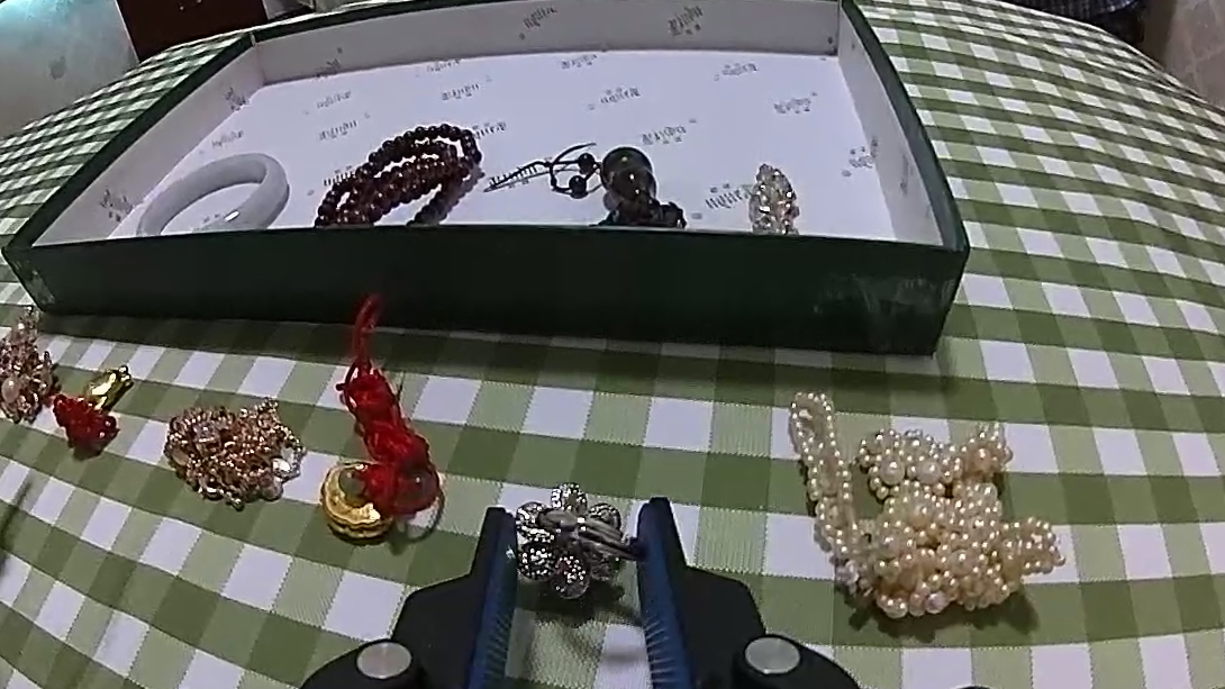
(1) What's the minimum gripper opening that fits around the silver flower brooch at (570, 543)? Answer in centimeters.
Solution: 2.2 cm.
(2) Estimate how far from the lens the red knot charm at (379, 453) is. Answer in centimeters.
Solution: 15.0 cm.
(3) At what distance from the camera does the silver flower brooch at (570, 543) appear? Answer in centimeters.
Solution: 12.2 cm.
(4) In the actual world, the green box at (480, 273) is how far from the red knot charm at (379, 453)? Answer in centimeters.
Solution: 5.1 cm.
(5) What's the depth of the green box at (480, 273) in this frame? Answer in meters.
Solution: 0.169 m.
